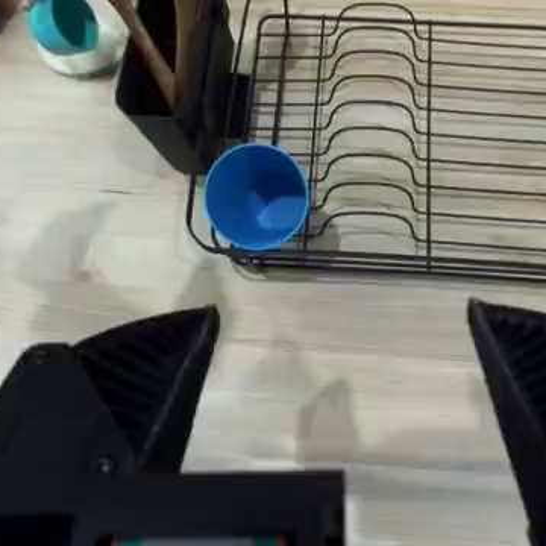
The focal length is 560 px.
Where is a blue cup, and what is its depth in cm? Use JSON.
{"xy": [257, 188], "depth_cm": 46.3}
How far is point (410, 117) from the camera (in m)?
0.54
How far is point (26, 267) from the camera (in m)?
0.50
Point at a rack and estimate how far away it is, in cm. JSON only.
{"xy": [478, 131], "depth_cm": 53.5}
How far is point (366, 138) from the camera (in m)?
0.53
